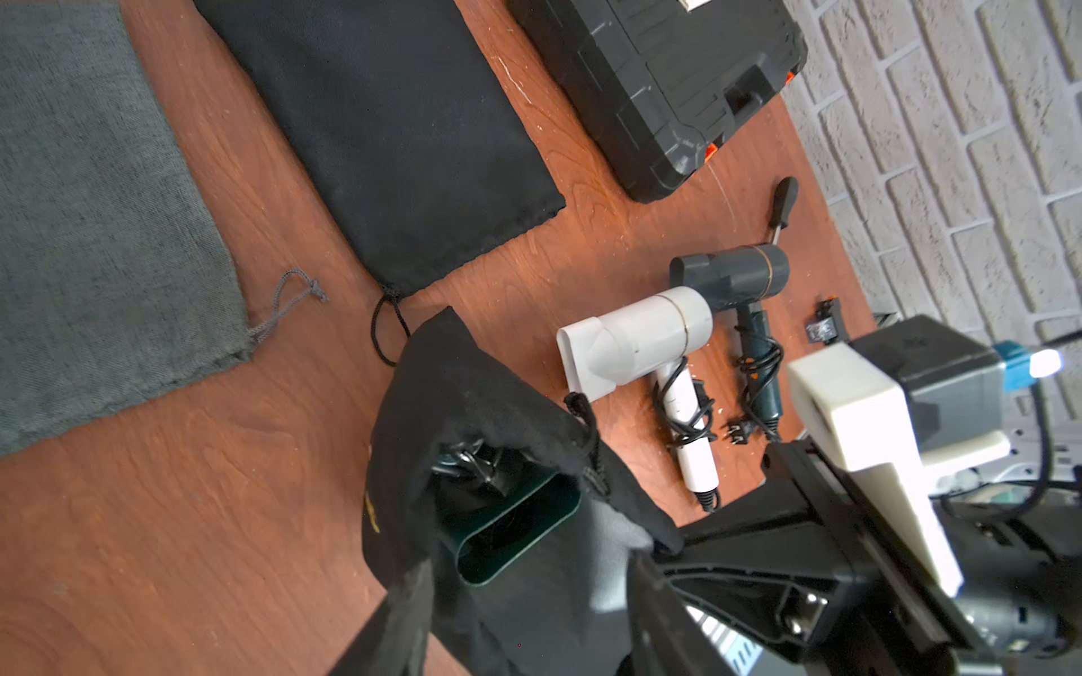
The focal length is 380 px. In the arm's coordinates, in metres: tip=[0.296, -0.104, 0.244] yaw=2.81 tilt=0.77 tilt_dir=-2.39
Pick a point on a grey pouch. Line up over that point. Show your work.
Grey pouch: pixel (88, 204)
Where the gripper would land: (414, 471)
Gap right in the image ≈ -0.205 m
Gap up in the image ≈ 0.161 m
Image right, in the arm's axes = (cos(yaw), sin(yaw)) = (cos(2.81), sin(2.81)) = (-0.946, 0.326)
Image up, in the arm's axes = (-sin(yaw), cos(yaw)) = (-0.326, -0.946)
Move = gap right × image right + gap up × image up = -0.205 × (-0.946, 0.326) + 0.161 × (-0.326, -0.946) = (0.141, -0.219) m
Goal = tip + move = (0.296, -0.104) + (0.141, -0.219) = (0.437, -0.323) m
Length of the move = √(0.141² + (-0.219)²) = 0.260 m
Lined up before the move (within 0.02 m)? 0.260 ≥ 0.02, so no
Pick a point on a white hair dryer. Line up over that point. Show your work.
White hair dryer: pixel (638, 345)
Where the gripper would land: (414, 471)
Gap right in the image ≈ 0.177 m
Gap up in the image ≈ 0.097 m
Image right, in the arm's axes = (cos(yaw), sin(yaw)) = (cos(2.81), sin(2.81)) = (-0.946, 0.326)
Image up, in the arm's axes = (-sin(yaw), cos(yaw)) = (-0.326, -0.946)
Move = gap right × image right + gap up × image up = 0.177 × (-0.946, 0.326) + 0.097 × (-0.326, -0.946) = (-0.199, -0.034) m
Goal = tip + move = (0.296, -0.104) + (-0.199, -0.034) = (0.097, -0.138) m
Length of the move = √((-0.199)² + (-0.034)²) = 0.202 m
Lined up before the move (within 0.02 m)? 0.202 ≥ 0.02, so no
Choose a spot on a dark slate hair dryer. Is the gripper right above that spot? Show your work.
Dark slate hair dryer: pixel (731, 272)
Where the gripper would land: (414, 471)
Gap right in the image ≈ 0.314 m
Gap up in the image ≈ 0.184 m
Image right, in the arm's axes = (cos(yaw), sin(yaw)) = (cos(2.81), sin(2.81)) = (-0.946, 0.326)
Image up, in the arm's axes = (-sin(yaw), cos(yaw)) = (-0.326, -0.946)
Move = gap right × image right + gap up × image up = 0.314 × (-0.946, 0.326) + 0.184 × (-0.326, -0.946) = (-0.357, -0.072) m
Goal = tip + move = (0.296, -0.104) + (-0.357, -0.072) = (-0.061, -0.176) m
Length of the move = √((-0.357)² + (-0.072)²) = 0.364 m
Lined up (within 0.02 m)? 0.364 ≥ 0.02, so no
